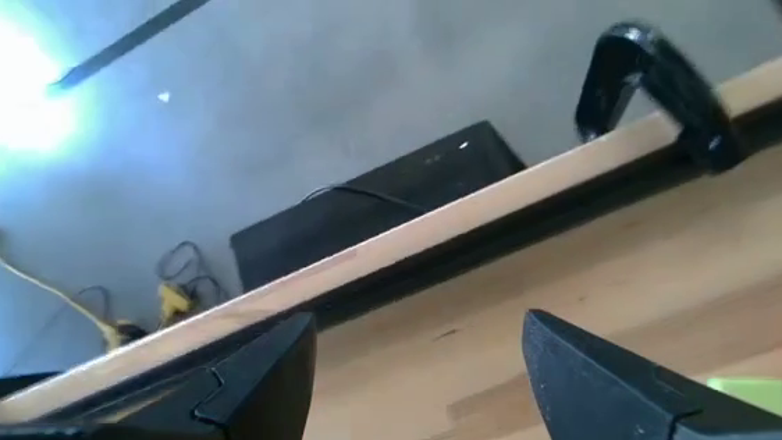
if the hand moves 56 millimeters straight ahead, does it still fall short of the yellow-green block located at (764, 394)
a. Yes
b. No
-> a. Yes
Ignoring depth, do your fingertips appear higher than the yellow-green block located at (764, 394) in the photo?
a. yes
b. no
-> a. yes
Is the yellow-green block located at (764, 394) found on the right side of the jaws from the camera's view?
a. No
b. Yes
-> b. Yes
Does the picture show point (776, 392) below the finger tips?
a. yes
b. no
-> a. yes
